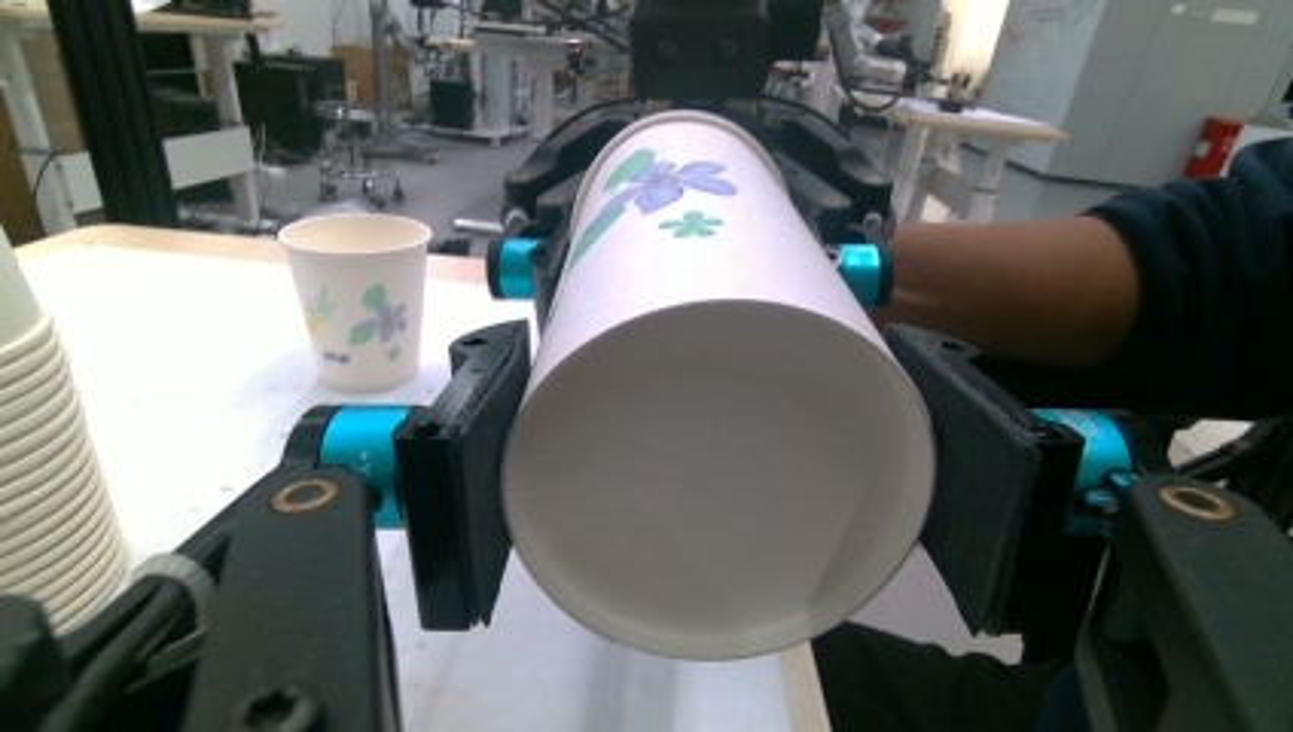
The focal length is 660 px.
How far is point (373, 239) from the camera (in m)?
0.36
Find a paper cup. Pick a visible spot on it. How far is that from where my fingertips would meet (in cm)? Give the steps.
Where the fingertips would meet: at (703, 409), depth ≈ 11.4 cm
Paper cup: at (358, 312), depth ≈ 32.8 cm
Forward = object depth − fingertip depth = 32.8 − 11.4 = 21.4 cm
Right of the fingertips ≈ -15.3 cm
Down from the fingertips ≈ -3.4 cm
Straight-line distance = √(forward² + right² + down²) = √(21.4² + (-15.3)² + (-3.4)²) = 26.5 cm
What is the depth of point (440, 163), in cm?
379.4
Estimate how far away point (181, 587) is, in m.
0.06
